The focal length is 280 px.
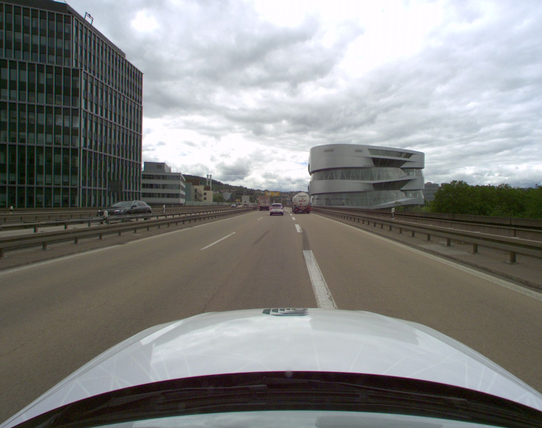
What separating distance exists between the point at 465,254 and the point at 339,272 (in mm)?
4118

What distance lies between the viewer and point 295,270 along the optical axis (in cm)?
648

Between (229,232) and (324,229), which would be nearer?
(229,232)

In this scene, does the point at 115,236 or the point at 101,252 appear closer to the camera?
the point at 101,252

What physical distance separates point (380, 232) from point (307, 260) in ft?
24.6

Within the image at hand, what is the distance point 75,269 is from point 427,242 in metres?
10.8

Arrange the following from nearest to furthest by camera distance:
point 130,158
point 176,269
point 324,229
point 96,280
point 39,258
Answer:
point 96,280, point 176,269, point 39,258, point 324,229, point 130,158

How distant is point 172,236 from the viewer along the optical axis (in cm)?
1405

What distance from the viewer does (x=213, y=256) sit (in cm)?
847

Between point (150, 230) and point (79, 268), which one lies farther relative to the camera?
point (150, 230)

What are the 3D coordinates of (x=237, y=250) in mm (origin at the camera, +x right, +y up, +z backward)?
(-1104, -1208, -9540)

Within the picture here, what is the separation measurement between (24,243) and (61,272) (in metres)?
2.58

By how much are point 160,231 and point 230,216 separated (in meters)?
19.9

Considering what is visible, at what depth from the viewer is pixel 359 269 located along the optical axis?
6.47 meters

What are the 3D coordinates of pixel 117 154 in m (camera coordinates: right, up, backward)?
(-40.08, 15.39, -73.55)

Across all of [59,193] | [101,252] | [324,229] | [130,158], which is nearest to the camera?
[101,252]

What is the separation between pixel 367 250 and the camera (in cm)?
883

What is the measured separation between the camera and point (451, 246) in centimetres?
888

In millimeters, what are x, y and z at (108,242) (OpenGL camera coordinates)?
(-6524, -1113, -11509)

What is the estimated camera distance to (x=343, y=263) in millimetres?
7093

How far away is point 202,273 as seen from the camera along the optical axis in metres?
6.40

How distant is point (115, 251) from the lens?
964 cm

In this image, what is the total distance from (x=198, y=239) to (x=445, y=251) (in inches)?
373
